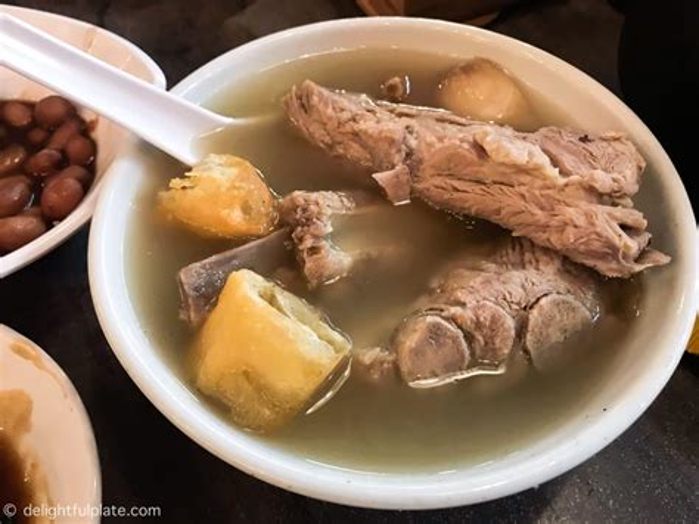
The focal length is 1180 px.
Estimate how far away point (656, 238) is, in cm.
31.5
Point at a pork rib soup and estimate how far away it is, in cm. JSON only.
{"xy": [390, 259], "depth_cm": 32.3}
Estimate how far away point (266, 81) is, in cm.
36.5
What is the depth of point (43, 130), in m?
0.372
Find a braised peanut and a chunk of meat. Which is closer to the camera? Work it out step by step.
Braised peanut: pixel (71, 174), depth: about 34.8 cm
Chunk of meat: pixel (494, 173), depth: about 31.6 cm
Depths: 31.6 < 34.8
Closer to the camera: chunk of meat
